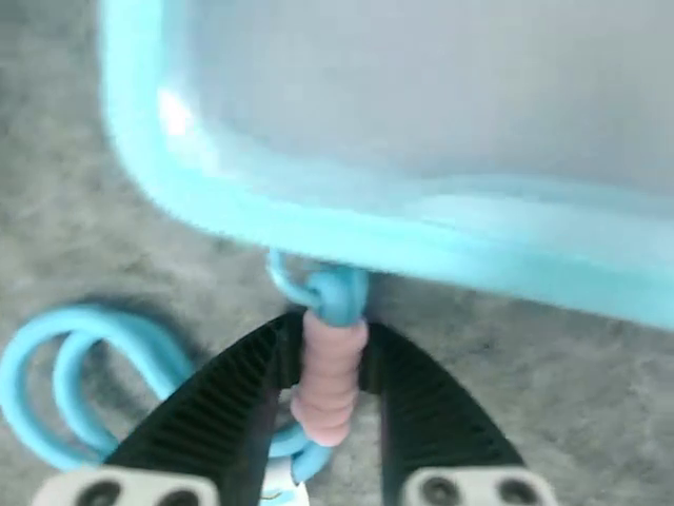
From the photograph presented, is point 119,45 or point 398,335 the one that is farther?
point 398,335

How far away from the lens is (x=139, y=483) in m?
0.072

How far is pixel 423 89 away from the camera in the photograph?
98 millimetres

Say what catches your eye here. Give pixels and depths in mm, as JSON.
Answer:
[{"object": "pouch", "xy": [442, 127], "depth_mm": 101}]

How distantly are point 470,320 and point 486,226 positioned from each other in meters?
0.025

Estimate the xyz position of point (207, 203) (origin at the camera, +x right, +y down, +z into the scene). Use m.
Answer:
(-0.031, -0.011, 0.108)

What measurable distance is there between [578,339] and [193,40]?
11.3 cm

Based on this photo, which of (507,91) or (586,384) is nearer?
(507,91)

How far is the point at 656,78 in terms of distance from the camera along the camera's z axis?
3.85 inches

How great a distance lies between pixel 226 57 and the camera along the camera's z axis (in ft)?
0.313

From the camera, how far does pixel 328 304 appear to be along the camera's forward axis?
109 mm

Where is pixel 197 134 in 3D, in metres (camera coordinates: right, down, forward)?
(-0.032, -0.026, 0.102)

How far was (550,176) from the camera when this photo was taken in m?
0.105

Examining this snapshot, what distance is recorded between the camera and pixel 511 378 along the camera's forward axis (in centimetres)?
12.5

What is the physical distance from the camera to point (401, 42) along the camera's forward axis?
3.73 inches

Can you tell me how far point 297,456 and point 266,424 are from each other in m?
0.032

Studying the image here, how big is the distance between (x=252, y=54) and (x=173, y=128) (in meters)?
0.023
